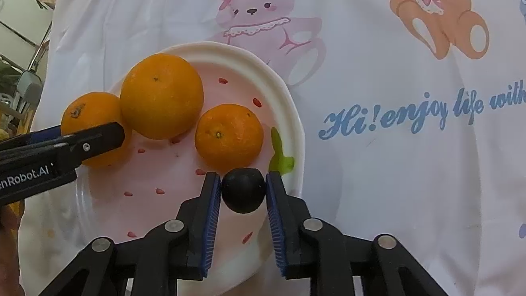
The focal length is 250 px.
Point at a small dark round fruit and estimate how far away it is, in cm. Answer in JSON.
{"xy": [243, 190], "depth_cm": 11.0}
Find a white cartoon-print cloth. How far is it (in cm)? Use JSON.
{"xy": [371, 91], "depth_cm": 14.3}
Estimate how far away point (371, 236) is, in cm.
11.2
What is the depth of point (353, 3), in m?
0.168
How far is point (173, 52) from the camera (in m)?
0.201
